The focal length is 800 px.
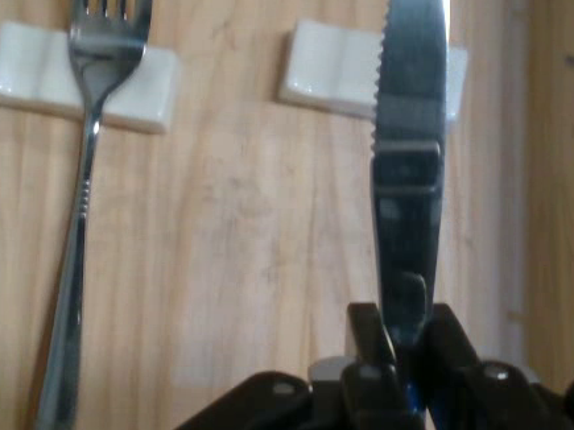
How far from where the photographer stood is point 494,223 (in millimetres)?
354

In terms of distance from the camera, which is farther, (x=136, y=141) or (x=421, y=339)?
(x=136, y=141)

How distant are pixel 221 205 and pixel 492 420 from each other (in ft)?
0.780

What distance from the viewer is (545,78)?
1.179 feet

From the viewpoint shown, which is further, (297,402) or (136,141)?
(136,141)

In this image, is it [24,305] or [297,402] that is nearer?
[297,402]

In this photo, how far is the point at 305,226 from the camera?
34.9 centimetres

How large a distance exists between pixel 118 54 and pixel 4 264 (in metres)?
0.102

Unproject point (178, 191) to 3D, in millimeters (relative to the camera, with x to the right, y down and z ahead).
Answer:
(-48, -10, 349)

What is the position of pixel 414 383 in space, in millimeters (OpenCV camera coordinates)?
(27, 35, 169)

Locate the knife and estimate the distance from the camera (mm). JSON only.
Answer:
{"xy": [409, 141], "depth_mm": 156}

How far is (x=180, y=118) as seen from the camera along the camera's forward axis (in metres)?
0.354

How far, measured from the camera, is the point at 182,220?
0.347 meters

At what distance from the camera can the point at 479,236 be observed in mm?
353

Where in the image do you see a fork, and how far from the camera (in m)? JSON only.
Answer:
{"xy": [79, 205], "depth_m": 0.335}

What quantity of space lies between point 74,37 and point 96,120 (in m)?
0.036

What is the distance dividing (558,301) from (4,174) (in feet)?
0.794

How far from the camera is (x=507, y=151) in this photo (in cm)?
35.9

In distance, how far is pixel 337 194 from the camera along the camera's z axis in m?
0.352
